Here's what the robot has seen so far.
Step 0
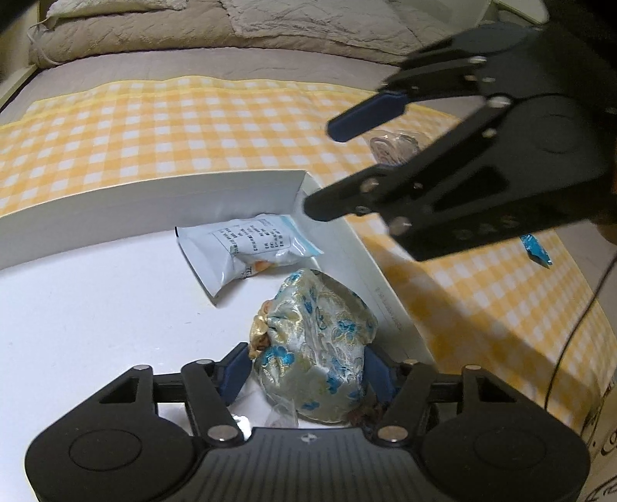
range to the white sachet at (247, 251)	189 mm
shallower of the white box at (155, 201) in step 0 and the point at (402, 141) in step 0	The white box at (155, 201) in step 0
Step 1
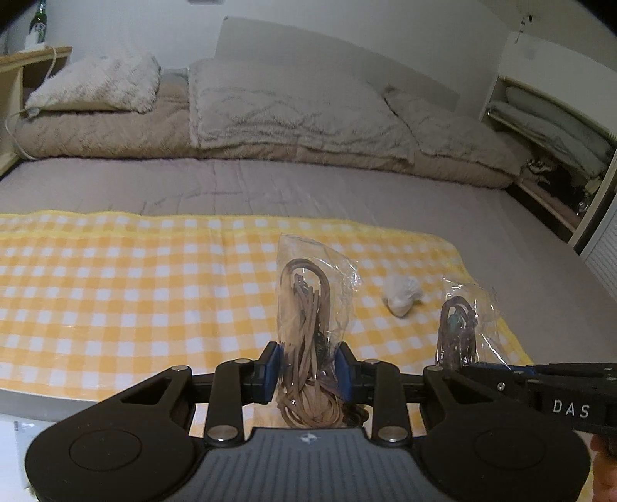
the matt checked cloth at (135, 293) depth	306 mm
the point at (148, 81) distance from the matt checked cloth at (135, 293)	628 mm
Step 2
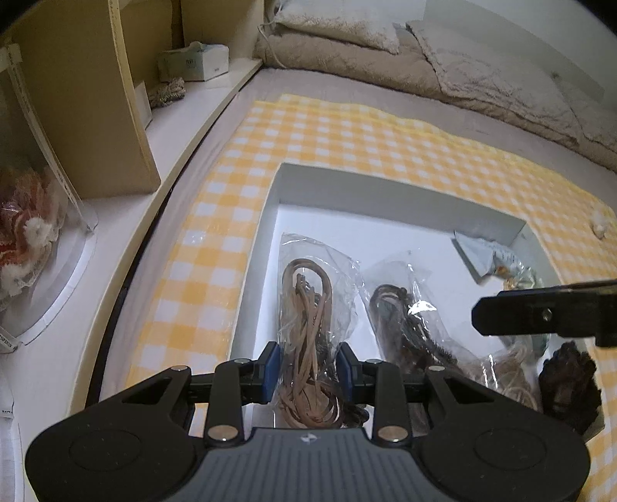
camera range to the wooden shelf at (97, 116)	174 mm
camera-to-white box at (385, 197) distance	284 mm
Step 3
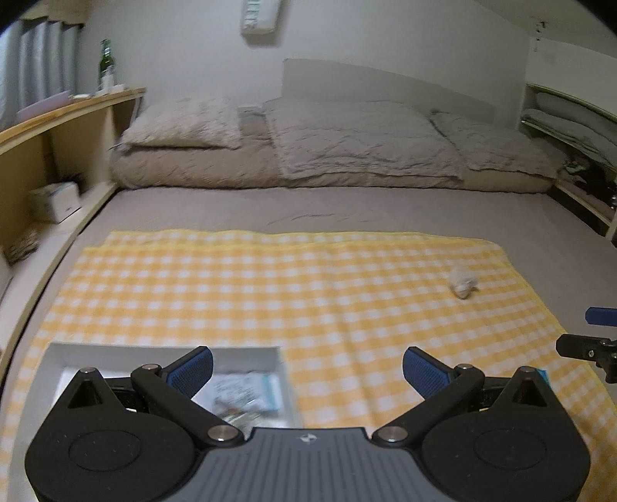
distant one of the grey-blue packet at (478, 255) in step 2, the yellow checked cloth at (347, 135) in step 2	The yellow checked cloth
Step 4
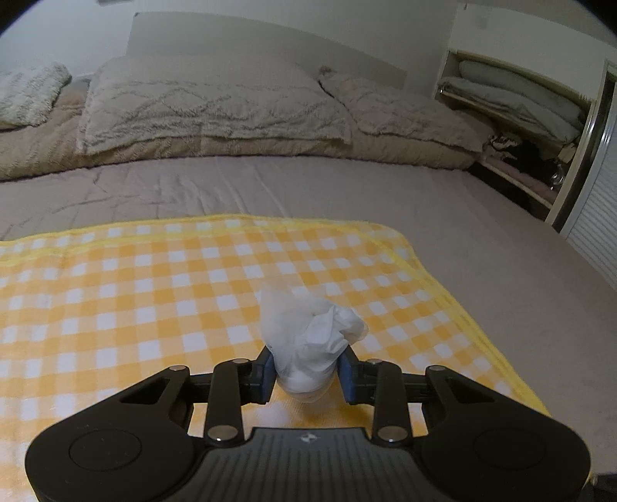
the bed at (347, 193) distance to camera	547 mm
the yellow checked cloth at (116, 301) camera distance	223 mm
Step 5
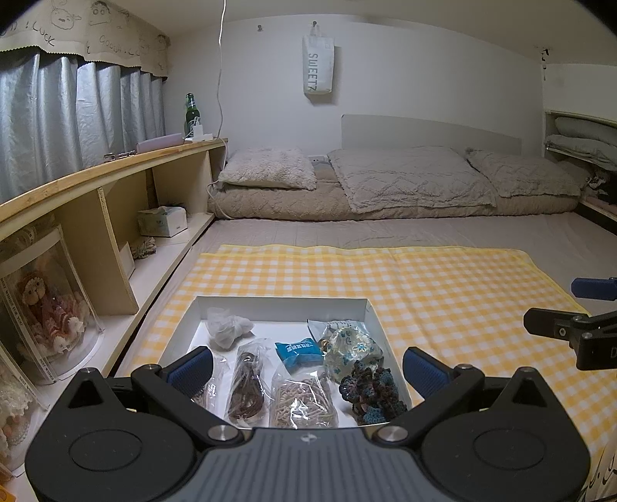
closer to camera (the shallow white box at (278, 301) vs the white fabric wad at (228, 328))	The white fabric wad
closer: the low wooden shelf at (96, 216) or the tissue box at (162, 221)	The low wooden shelf
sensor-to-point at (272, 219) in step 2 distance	260 mm
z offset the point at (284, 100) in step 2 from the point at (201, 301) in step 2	258 mm
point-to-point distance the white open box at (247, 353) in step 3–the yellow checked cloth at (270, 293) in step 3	164 mm
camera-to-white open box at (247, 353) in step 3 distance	324 mm
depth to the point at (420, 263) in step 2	271 mm
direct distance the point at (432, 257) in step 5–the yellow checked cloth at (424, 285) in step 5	162 mm
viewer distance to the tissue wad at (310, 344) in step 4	130 mm
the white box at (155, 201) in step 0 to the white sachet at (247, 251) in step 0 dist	79 mm
